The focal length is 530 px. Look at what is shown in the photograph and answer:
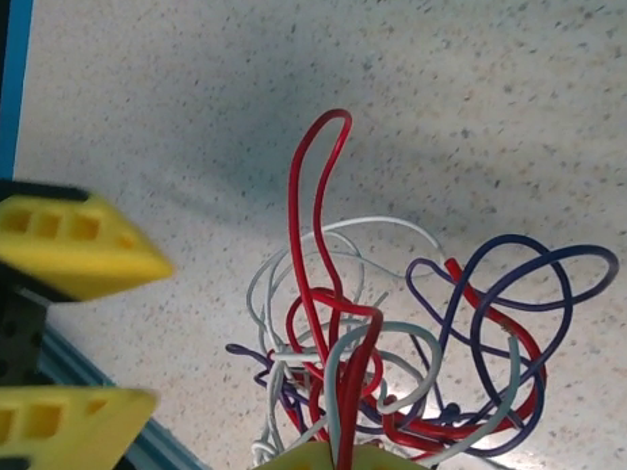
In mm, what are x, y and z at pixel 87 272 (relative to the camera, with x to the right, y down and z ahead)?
(-82, 14, 194)

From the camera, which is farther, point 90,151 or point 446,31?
point 90,151

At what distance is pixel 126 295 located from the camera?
44.0 centimetres

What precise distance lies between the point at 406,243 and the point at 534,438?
0.11 m

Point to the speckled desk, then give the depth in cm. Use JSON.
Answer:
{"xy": [578, 80], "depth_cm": 21.7}

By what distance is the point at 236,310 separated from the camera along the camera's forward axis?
35.0 cm

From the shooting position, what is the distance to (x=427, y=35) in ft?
0.87

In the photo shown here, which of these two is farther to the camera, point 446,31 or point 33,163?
point 33,163

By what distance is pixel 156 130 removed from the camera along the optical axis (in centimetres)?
41.9

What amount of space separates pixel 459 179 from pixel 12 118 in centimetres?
57.2

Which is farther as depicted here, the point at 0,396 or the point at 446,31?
the point at 446,31

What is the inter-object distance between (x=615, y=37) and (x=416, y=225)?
114 mm

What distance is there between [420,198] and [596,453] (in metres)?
0.14

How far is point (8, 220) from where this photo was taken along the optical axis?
0.607ft

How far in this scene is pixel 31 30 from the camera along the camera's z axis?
57.7cm

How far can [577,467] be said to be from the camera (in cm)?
20.7

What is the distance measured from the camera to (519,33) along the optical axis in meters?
0.23

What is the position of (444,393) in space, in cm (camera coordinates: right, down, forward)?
(6.3, 7.7, 24.9)
